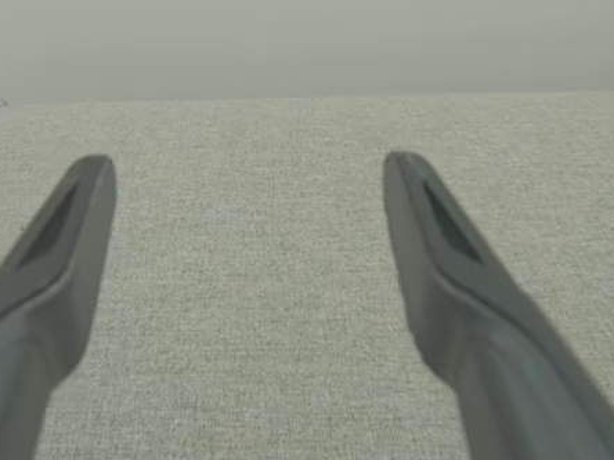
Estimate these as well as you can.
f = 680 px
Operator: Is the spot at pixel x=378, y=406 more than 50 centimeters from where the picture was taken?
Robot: No
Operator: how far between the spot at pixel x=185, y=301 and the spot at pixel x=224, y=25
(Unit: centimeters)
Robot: 45.0 centimeters
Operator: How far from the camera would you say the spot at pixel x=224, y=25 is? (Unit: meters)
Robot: 0.677 meters
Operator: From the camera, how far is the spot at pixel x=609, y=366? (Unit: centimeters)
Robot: 28.1 centimeters
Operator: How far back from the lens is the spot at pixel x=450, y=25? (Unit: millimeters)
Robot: 681 millimeters
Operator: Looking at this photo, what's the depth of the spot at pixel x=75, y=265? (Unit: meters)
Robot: 0.081 meters
